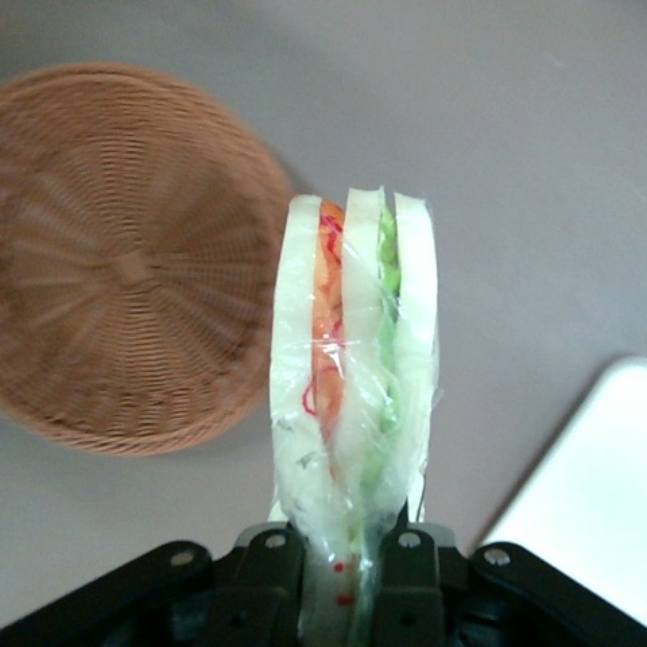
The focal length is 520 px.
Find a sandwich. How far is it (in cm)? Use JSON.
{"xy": [353, 390], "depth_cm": 12.6}
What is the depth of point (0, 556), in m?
0.49
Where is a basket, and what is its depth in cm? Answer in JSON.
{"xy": [104, 256], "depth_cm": 43.0}
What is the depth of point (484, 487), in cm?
48.1
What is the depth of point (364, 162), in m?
0.43
